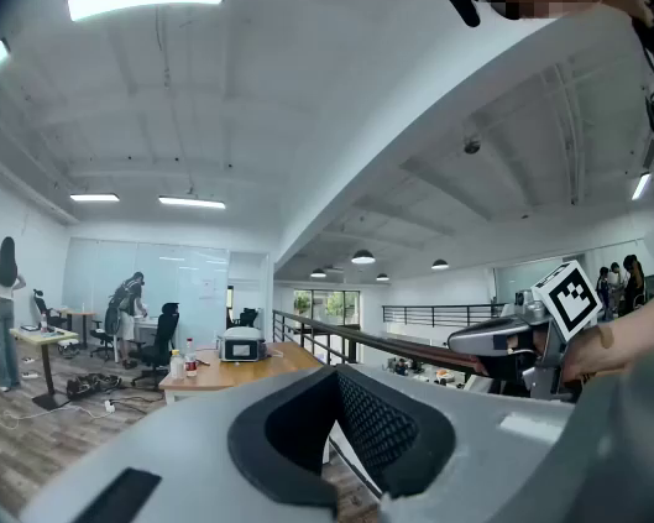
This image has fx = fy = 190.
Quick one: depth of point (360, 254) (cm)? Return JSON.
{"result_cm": 401.8}

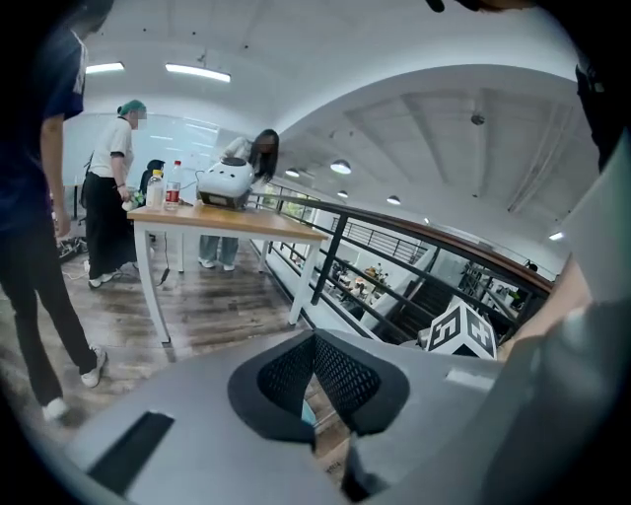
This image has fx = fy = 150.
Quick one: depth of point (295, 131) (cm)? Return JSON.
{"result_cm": 207.3}

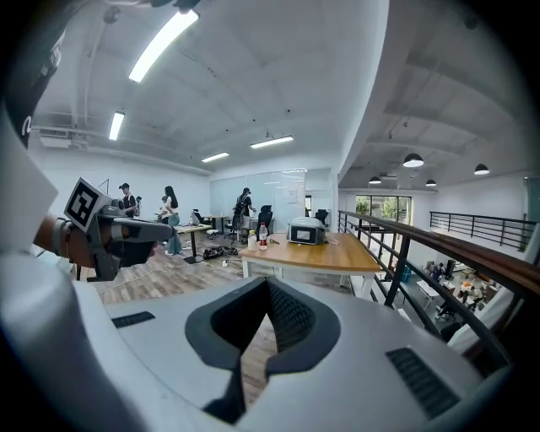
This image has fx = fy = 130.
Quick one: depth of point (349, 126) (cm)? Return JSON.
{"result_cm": 173.2}

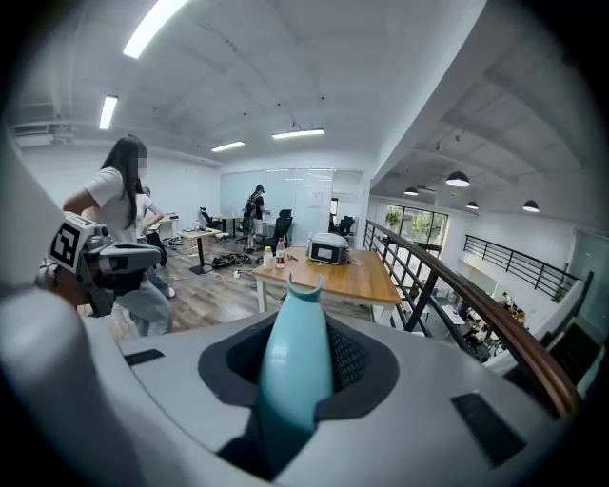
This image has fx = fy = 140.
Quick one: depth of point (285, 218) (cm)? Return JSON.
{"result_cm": 269.5}

